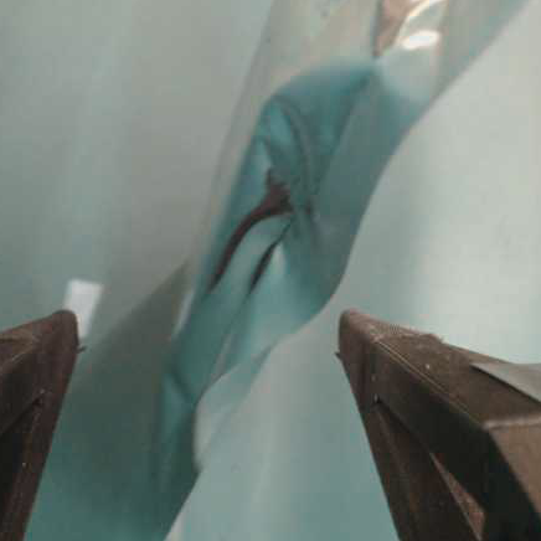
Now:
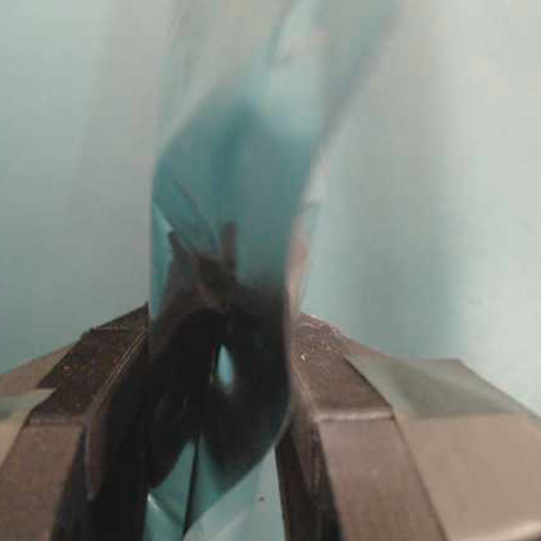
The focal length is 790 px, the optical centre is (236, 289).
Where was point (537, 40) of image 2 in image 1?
[502, 118]
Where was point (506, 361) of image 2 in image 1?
hidden
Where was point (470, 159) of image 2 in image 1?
[438, 206]
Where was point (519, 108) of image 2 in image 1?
[482, 171]
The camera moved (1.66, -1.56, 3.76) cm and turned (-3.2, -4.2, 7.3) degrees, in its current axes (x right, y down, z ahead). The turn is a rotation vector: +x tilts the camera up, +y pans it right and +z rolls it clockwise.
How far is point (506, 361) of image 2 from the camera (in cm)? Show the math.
In image 1: hidden, so can't triangulate
Estimated depth ≈ 19.0 cm
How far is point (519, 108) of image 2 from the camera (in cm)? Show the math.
In image 1: (482, 171)
Lens distortion: small
Without the rotation = (482, 171) rotated by (3.2, 4.2, -7.3) degrees = (529, 87)
Shift in y = 87 - 108 = -21 px
Pixels from centre = 87 - 289 = -202 px
Depth = (focal length · move down - pixels from centre · move ahead) / shift = (790 · (-1.56) - (-202) · 3.76) / (-21) = (-1232.4 - (-759.52)) / (-21) = -472.88 / (-21) = 22.5 cm
